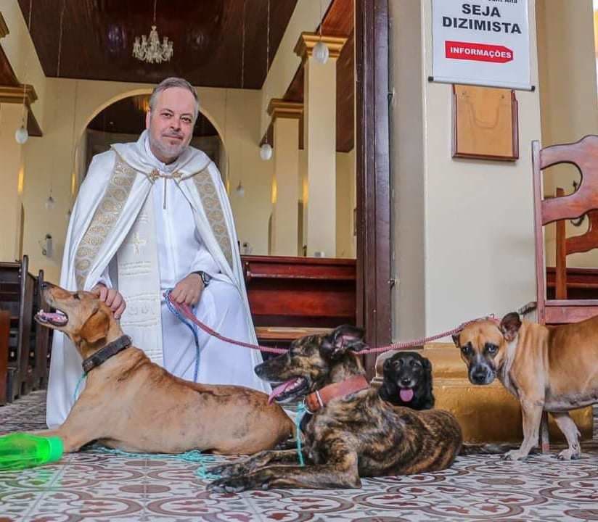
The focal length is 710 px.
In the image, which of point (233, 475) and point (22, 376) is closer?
point (233, 475)

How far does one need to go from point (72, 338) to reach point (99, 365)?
0.54ft

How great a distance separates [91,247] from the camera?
12.1ft

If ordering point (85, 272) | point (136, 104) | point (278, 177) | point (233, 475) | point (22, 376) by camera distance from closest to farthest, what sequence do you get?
point (233, 475) < point (85, 272) < point (22, 376) < point (278, 177) < point (136, 104)

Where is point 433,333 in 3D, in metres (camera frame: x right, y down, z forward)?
(0.68, 0.37, 3.62)

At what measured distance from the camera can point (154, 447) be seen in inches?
114

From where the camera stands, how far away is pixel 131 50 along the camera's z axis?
1372 centimetres

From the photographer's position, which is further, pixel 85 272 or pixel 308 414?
pixel 85 272

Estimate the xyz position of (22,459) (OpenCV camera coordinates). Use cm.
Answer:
(-101, 73, 261)

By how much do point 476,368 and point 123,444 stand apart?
4.77 ft

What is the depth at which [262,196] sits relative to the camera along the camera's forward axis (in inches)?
655

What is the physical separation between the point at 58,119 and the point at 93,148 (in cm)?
290

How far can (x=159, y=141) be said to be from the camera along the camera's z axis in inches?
152

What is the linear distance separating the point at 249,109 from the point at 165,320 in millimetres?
13347

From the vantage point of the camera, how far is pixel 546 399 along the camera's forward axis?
3.05 m

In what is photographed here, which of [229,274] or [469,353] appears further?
[229,274]

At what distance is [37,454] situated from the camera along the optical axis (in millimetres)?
2641

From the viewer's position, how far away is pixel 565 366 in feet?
9.78

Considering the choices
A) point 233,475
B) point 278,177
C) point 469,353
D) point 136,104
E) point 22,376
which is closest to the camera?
point 233,475

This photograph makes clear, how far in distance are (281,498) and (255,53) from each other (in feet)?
42.9

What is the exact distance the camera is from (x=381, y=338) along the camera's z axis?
3.99 metres

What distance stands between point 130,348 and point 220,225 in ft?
3.64

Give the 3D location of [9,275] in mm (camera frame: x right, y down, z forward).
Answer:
(-3349, 164, 8273)
